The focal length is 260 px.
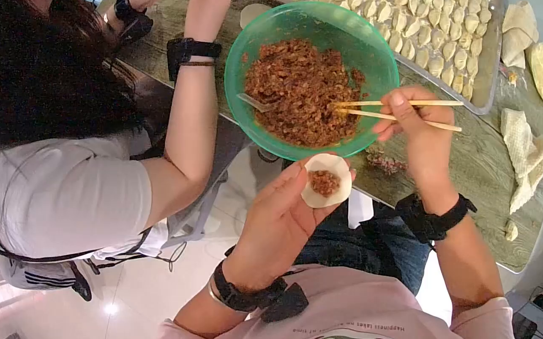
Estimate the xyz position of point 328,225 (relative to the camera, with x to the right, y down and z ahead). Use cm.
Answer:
(12.4, 12.7, 55.8)

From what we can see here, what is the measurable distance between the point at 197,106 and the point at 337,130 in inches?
7.99

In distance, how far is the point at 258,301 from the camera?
260 mm

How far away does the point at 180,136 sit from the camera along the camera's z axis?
0.365 m

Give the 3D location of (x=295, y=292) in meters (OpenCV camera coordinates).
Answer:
(0.024, 0.138, 0.266)

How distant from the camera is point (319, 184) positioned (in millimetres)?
274

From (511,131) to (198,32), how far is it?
0.586m

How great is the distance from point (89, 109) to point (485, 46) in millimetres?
888

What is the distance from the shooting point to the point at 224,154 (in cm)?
59.5

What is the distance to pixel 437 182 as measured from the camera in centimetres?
23.2

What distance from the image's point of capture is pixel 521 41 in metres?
0.299

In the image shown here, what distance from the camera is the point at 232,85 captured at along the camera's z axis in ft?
1.093

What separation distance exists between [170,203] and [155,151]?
0.247 metres

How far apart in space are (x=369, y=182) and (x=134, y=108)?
1.575ft

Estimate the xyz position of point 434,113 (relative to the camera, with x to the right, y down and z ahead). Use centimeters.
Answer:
(16.5, -5.6, 22.3)

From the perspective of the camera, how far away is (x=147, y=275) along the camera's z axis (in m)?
1.120

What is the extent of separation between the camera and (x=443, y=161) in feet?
0.739

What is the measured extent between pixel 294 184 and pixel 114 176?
0.209 meters
